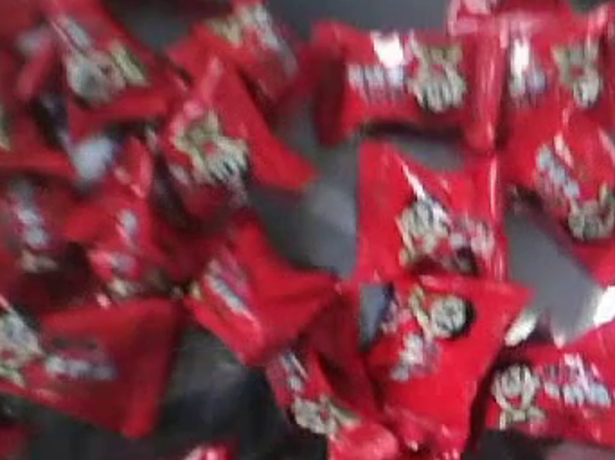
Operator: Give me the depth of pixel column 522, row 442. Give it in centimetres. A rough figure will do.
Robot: about 11 centimetres
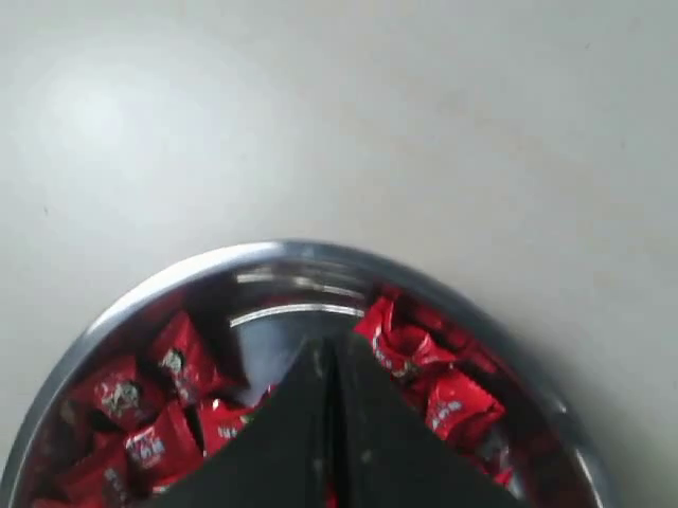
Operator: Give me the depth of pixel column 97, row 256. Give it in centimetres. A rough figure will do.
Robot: about 26 centimetres
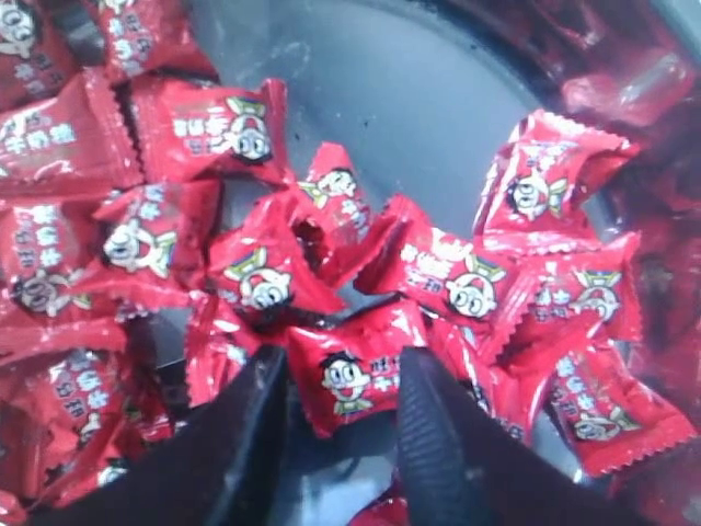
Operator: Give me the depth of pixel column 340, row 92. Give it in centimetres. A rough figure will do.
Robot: about 15 centimetres
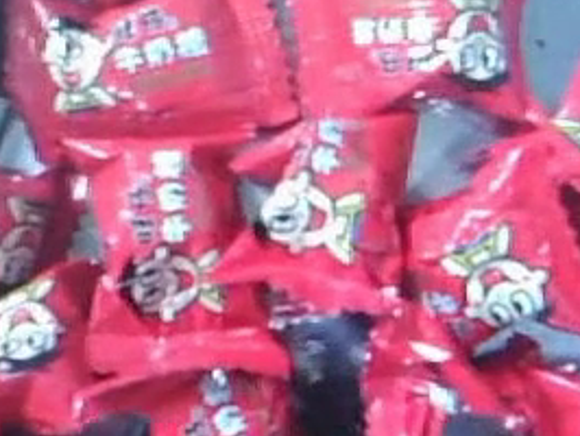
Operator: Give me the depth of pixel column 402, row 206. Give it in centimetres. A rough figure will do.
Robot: about 16 centimetres
